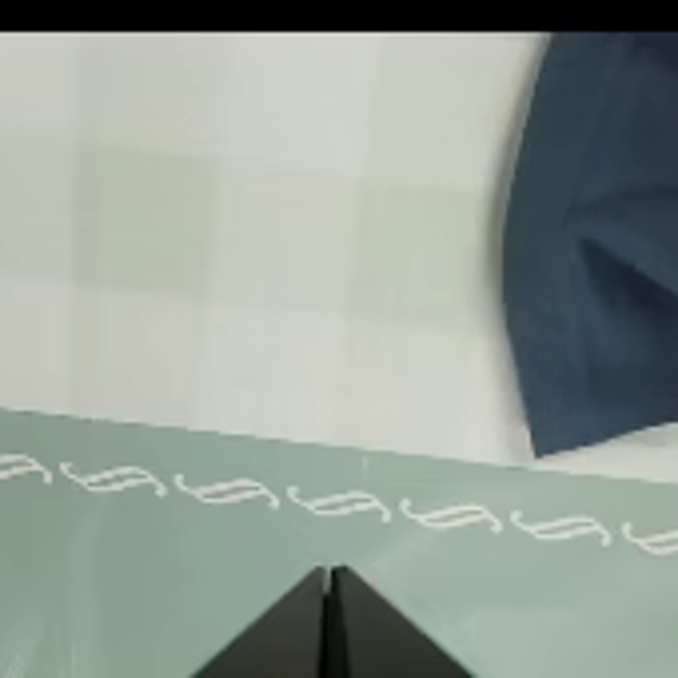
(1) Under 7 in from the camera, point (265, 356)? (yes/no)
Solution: no
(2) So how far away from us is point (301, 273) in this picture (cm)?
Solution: 28.2 cm
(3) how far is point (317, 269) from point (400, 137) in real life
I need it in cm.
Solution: 4.6 cm
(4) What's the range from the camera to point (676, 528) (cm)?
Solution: 30.5 cm
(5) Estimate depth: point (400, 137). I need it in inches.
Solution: 10.8 in
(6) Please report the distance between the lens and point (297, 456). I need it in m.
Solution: 0.295 m
